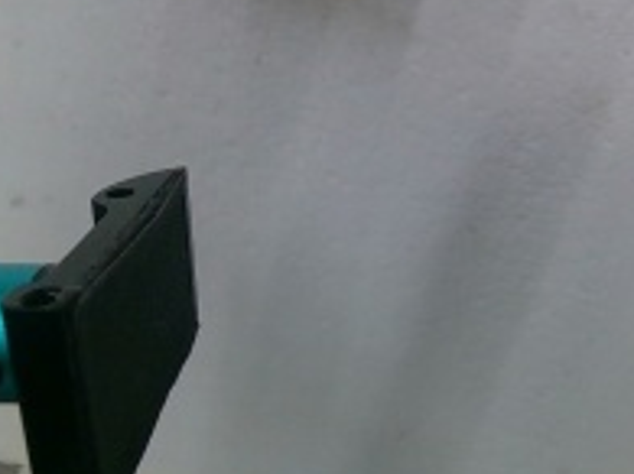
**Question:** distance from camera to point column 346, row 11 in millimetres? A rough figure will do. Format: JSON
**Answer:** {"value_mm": 145}

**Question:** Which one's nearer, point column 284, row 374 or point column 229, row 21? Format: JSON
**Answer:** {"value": "point column 229, row 21"}

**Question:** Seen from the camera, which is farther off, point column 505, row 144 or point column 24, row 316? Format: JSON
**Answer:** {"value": "point column 505, row 144"}

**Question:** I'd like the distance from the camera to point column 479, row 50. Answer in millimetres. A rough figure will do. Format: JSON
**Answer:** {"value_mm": 144}

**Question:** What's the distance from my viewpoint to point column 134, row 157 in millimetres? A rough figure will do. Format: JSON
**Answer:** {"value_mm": 163}

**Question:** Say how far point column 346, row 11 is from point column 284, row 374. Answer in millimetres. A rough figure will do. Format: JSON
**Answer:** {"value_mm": 88}

